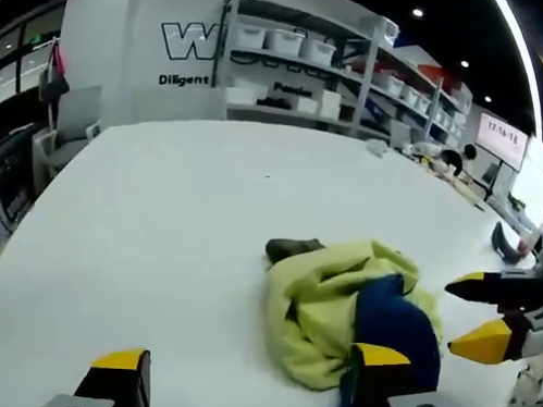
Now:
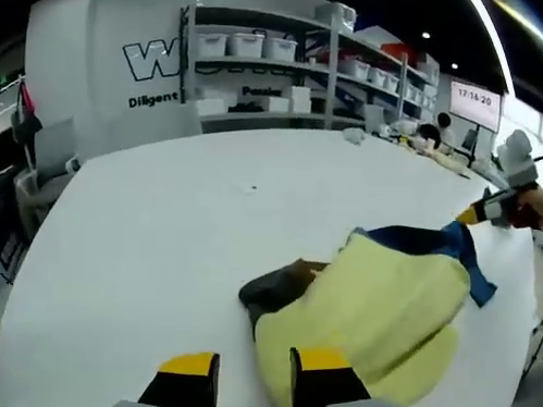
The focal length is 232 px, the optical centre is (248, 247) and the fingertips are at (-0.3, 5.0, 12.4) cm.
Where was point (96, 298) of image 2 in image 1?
[89, 258]
